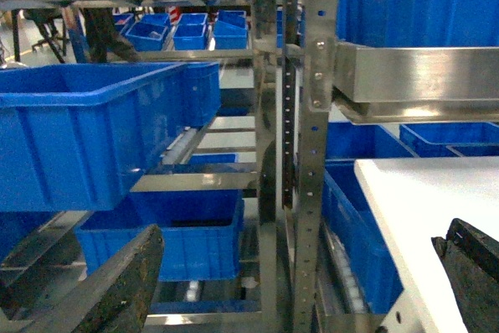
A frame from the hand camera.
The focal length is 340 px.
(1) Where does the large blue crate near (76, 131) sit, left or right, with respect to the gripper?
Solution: Left.
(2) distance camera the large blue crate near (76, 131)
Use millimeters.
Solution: 436 mm.
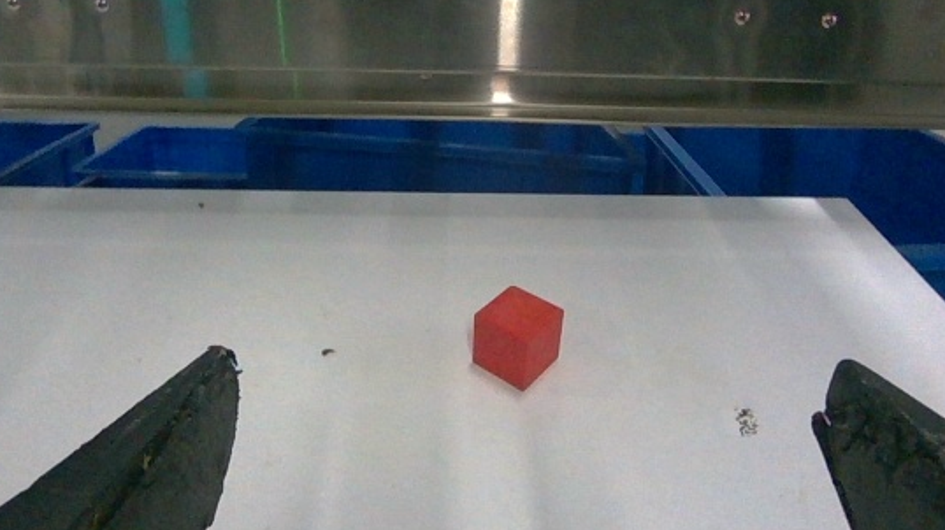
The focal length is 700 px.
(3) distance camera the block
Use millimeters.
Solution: 359 mm.
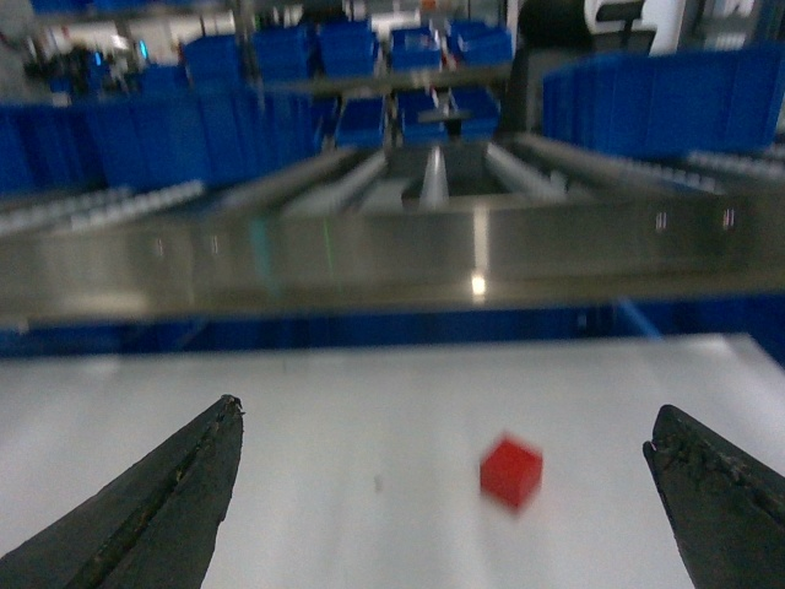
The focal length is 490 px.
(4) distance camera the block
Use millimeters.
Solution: 352 mm.
